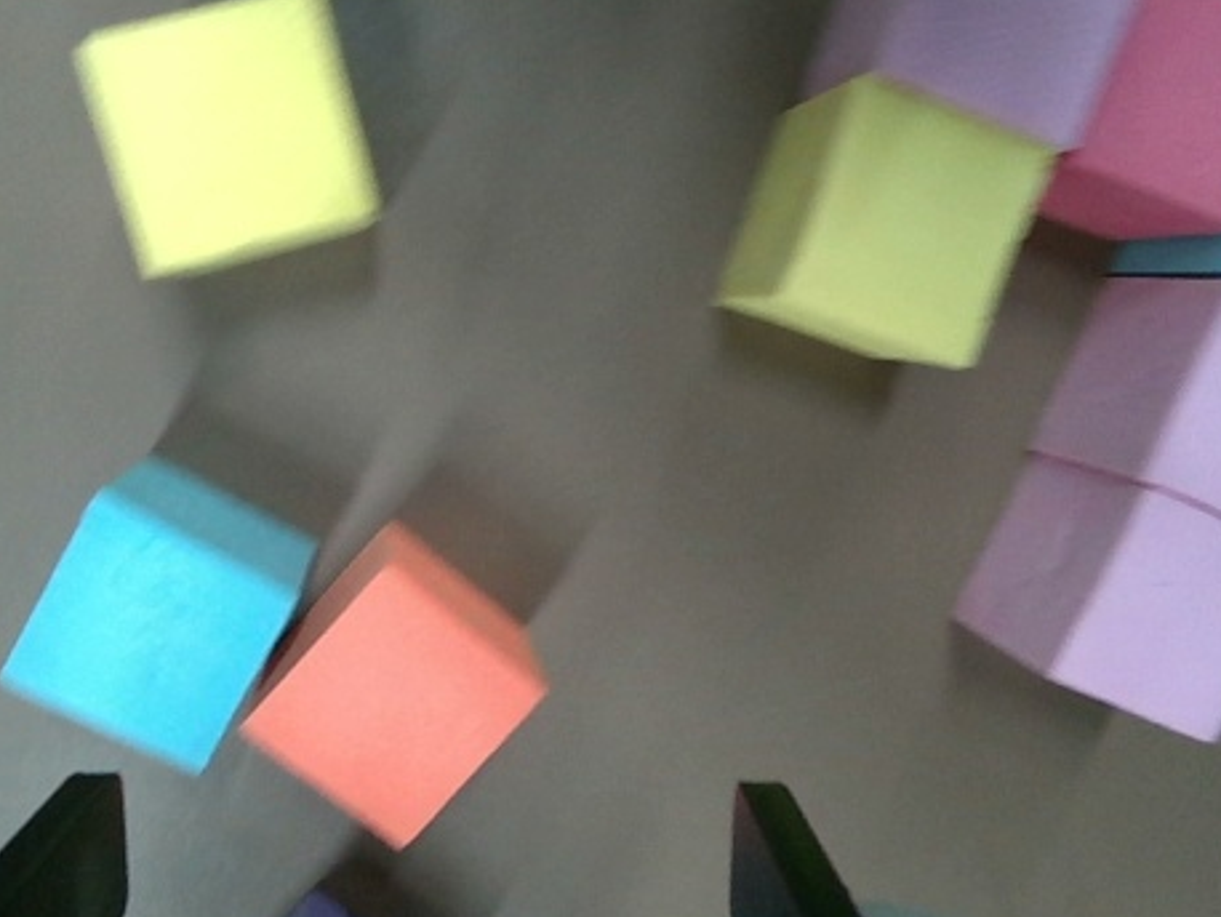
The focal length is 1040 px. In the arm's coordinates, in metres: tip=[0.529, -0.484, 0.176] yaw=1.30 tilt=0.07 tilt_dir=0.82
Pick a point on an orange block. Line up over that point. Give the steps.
Orange block: at (395, 683)
Where the gripper would land: (431, 616)
Gap right in the picture ≈ -0.010 m
Gap up in the picture ≈ -0.018 m
Picture right, in the arm's axes = (cos(yaw), sin(yaw)) = (cos(1.30), sin(1.30)) = (0.267, 0.964)
Picture up, in the arm's axes = (-sin(yaw), cos(yaw)) = (-0.964, 0.267)
Move = gap right · picture right + gap up · picture up = -0.010 · (0.267, 0.964) + (-0.018) · (-0.964, 0.267) = (0.015, -0.014) m
Target = tip + move = (0.529, -0.484) + (0.015, -0.014) = (0.544, -0.498) m
Distance to move = √(0.015² + (-0.014)²) = 0.021 m
Lined up to begin with (within 0.02 m)? 0.021 ≥ 0.02, so no
